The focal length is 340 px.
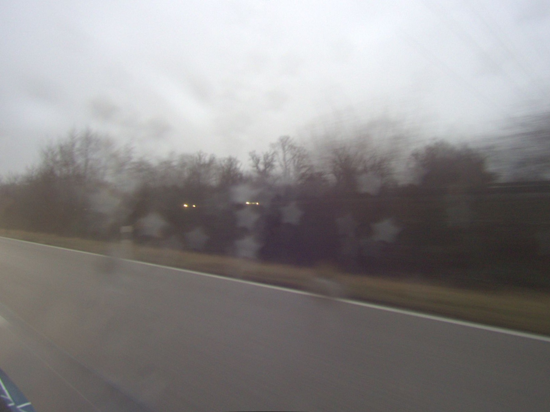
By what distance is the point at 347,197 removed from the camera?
11.8 metres

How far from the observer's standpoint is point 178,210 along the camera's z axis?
687 inches

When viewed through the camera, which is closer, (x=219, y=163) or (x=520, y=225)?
(x=520, y=225)

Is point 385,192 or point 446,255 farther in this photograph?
point 385,192

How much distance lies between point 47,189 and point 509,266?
107 feet

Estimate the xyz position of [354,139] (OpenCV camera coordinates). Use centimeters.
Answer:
(284, -233, 1235)

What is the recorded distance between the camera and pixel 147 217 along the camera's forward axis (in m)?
18.6

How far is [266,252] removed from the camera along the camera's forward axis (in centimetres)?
1273

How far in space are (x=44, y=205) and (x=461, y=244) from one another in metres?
30.4

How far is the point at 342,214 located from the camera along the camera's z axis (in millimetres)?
11483

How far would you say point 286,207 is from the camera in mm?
12707

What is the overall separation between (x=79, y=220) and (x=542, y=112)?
26.0 m

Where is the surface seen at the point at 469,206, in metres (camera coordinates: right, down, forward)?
(5.57, 0.01, 9.96)

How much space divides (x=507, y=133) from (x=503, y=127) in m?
1.19

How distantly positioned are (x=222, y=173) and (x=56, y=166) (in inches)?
807

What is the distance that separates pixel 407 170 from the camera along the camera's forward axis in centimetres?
1211

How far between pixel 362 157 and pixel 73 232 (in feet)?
73.0

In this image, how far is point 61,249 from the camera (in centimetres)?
1366

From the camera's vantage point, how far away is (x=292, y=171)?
52.8 feet

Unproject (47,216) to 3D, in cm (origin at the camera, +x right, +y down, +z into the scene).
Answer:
(-1865, 88, 2768)

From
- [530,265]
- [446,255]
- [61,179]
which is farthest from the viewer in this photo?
[61,179]

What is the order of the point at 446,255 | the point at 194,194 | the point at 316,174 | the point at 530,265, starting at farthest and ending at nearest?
the point at 194,194, the point at 316,174, the point at 446,255, the point at 530,265

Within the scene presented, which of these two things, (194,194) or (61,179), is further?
(61,179)
